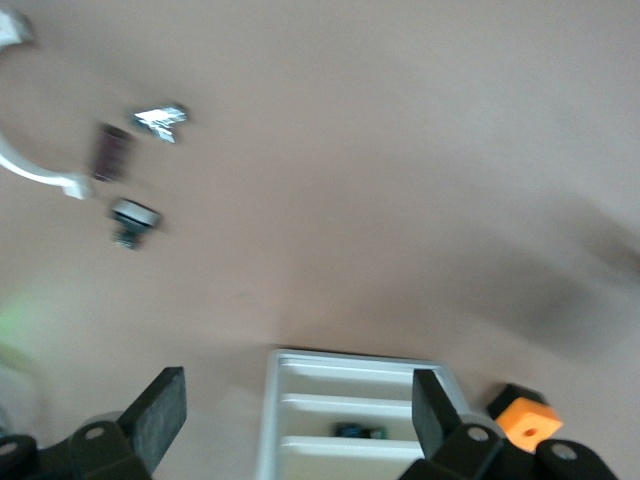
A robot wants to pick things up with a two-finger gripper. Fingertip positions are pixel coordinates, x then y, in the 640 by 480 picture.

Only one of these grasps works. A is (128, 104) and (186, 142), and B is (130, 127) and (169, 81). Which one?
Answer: A

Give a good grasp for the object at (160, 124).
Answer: [[148, 97], [180, 148]]

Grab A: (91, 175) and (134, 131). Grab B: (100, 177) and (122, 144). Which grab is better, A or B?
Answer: A

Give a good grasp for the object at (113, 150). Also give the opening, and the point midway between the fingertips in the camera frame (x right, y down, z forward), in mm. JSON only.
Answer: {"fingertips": [[93, 147], [132, 164]], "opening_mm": 47, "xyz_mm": [-252, -106, 463]}

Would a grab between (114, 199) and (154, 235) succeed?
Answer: Yes

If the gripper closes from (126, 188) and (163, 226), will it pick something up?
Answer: No

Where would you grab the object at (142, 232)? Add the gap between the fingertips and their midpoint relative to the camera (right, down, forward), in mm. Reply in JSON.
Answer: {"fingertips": [[113, 206], [157, 232]], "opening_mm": 61, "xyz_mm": [-243, -32, 501]}

